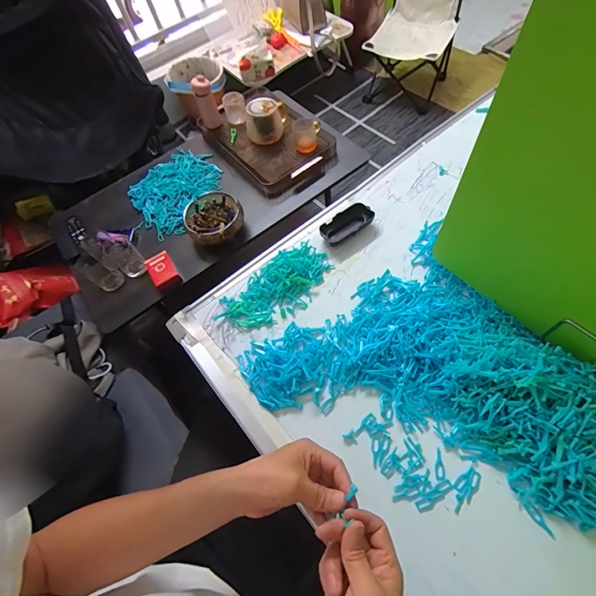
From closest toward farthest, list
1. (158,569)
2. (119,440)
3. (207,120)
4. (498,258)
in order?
(158,569) → (498,258) → (119,440) → (207,120)

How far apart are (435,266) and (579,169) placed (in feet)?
0.774

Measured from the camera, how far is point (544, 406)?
1.395ft

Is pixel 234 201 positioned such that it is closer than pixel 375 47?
Yes

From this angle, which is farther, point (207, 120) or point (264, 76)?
point (264, 76)

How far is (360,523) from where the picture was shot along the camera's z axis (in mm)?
339

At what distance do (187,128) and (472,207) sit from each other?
1585mm

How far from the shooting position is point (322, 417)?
0.505 m

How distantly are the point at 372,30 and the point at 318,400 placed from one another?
188.5 cm

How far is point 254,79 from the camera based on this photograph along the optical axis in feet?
4.673

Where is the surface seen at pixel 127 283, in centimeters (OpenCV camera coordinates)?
(-41.7, -3.6, 85.7)

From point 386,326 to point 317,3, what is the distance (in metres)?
1.522

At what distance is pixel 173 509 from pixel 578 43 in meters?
0.757

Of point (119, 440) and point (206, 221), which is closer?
point (119, 440)

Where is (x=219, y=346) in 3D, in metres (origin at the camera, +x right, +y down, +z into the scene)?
(-0.130, 0.082, 0.584)

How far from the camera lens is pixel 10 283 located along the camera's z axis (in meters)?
1.210

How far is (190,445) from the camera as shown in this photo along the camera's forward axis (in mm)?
648

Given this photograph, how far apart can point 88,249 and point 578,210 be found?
0.966 meters

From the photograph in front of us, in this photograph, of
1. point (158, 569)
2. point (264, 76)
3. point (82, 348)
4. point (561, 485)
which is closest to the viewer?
point (561, 485)

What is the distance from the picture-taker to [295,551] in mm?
512

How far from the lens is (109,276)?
85.9 cm

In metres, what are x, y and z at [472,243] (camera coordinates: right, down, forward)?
(0.285, -0.088, 0.553)

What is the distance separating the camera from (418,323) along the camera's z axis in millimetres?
535
